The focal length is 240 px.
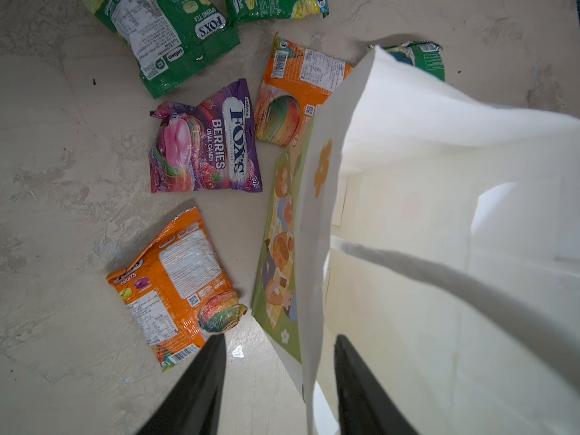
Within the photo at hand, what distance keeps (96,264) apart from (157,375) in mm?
160

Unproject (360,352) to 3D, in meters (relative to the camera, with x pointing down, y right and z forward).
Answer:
(0.115, 0.063, 0.230)

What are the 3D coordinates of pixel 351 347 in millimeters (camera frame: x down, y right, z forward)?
(41, 21, 85)

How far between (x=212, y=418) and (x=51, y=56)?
0.414 m

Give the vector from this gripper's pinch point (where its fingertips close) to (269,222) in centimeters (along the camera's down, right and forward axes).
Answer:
(-4.3, -2.3, 23.0)

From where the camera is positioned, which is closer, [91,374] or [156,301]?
[156,301]

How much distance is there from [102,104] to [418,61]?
433mm

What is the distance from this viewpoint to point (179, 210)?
0.321 meters

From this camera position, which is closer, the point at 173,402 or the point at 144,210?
the point at 173,402

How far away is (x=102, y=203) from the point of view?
299 mm

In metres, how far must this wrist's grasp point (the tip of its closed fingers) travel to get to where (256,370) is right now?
0.306

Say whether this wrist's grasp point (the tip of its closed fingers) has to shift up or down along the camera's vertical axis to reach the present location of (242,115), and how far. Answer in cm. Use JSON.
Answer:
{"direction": "up", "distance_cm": 16.7}

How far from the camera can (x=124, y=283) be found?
28.2 cm

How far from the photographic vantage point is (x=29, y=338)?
28.8 centimetres

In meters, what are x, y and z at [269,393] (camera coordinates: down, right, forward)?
(0.239, -0.031, 0.360)

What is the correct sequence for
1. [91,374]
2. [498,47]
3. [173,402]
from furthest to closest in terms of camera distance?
1. [498,47]
2. [91,374]
3. [173,402]

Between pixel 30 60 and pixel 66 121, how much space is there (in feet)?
0.255

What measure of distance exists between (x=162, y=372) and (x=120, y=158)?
0.266m

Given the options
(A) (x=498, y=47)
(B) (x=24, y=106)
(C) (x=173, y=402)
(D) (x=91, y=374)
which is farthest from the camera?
(A) (x=498, y=47)

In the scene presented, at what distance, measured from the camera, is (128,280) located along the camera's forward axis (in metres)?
0.283

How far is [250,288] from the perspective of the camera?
346mm

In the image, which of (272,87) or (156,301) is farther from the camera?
(272,87)

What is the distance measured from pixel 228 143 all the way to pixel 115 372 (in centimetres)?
31.5

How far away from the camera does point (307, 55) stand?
32.7 centimetres

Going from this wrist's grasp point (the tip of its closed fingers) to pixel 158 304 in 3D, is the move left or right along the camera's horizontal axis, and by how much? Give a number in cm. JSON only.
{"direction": "left", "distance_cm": 15.3}

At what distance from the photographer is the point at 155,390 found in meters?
0.324

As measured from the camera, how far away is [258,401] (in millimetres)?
357
